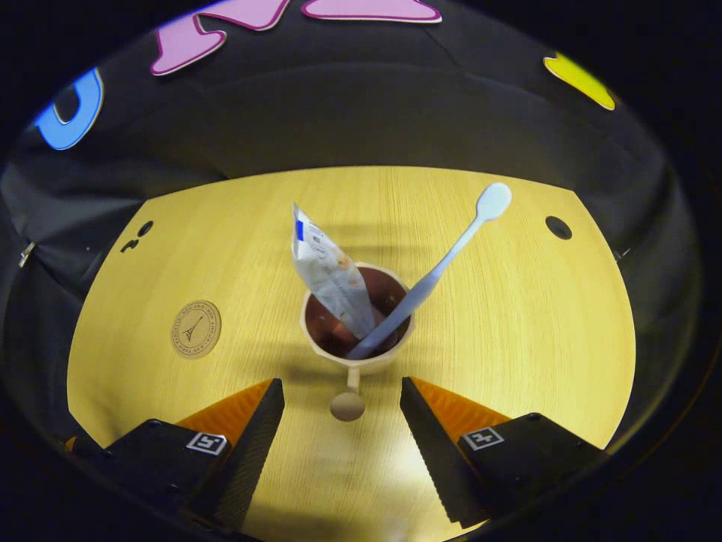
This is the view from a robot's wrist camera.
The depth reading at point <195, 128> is 0.26m.
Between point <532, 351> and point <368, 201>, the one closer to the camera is point <532, 351>.
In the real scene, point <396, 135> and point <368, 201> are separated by 0.13m, point to point.
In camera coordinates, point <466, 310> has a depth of 0.25m.
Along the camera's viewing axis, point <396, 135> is 0.31m out.
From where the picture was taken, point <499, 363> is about 0.21m away.
